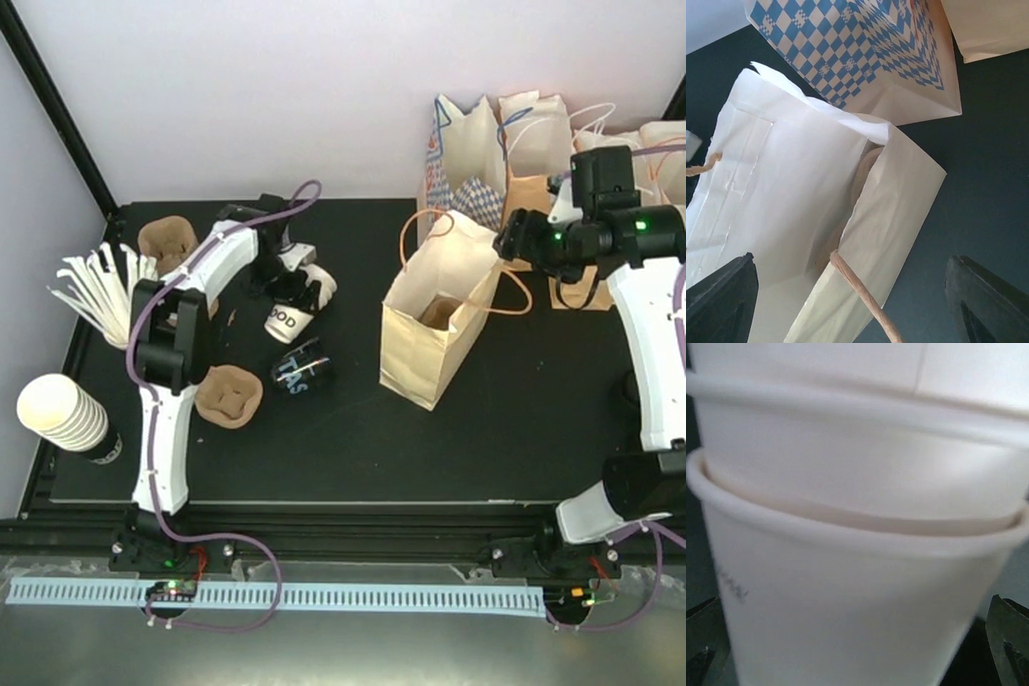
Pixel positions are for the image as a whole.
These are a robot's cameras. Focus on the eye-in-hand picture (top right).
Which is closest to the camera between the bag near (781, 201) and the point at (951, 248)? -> the bag near (781, 201)
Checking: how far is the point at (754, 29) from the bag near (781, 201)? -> roughly 43.4 cm
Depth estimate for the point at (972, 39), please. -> roughly 32.2 cm
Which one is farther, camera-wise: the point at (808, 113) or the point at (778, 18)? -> the point at (808, 113)
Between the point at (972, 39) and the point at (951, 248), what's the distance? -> roughly 25.7 cm
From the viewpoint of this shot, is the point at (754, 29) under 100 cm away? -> yes
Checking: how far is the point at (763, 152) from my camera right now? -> roughly 23.3 cm
